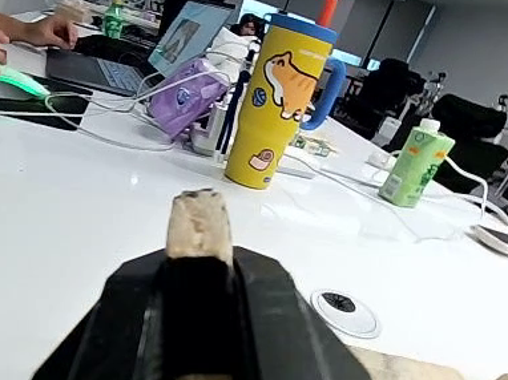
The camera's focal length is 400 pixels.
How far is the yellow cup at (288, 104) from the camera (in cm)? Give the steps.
Physical size ≈ 20.3 cm
Endpoints: (259, 187), (316, 26)
Size in pixels = √((316 − 259)² + (187 − 26)²) = 171 px
Depth = focal length × physical size / size in pixels = 400 × 20.3 / 171 = 47.5 cm
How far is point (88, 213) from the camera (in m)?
0.360
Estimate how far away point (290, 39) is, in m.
0.467
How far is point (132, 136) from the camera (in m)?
0.606
